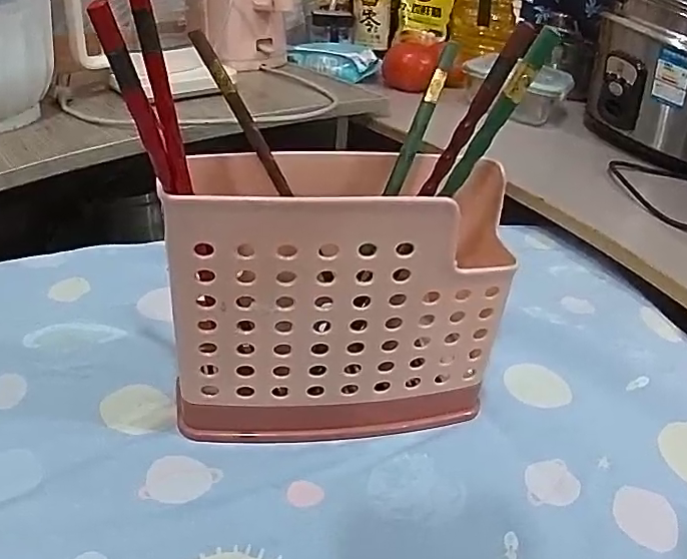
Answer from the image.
Of the steel rice cooker at pixel (673,73) and the table at pixel (32,523), the camera is farther from the steel rice cooker.
In this image, the depth of the spot at pixel (34,177) is roughly 54.1 centimetres.
The z-distance from the camera to the spot at pixel (532,493) is 32.7 centimetres.
The camera sees the spot at pixel (321,256) at a depth of 29.1 centimetres.
Along the camera's viewing axis, the spot at pixel (63,450) is 31.3 centimetres out.
Of the spot at pixel (248,76) and the spot at pixel (244,315), the camera is closer to the spot at pixel (244,315).
